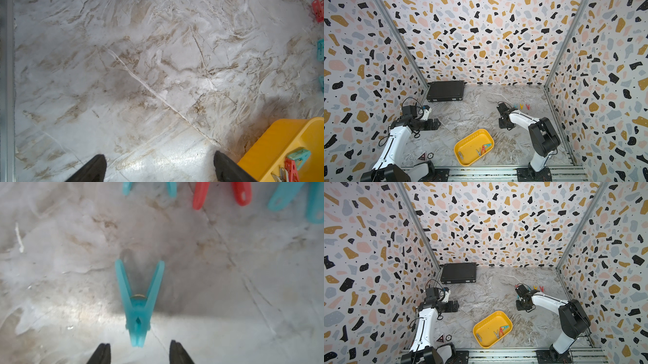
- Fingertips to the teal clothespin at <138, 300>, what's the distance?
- about 1.1 inches
